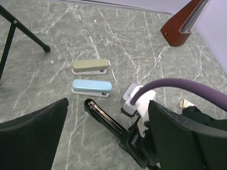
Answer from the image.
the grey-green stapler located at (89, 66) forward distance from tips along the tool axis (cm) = 21
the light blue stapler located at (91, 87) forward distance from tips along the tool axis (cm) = 14
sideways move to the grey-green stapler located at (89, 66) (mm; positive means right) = -61
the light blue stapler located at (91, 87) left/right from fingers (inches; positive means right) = -2
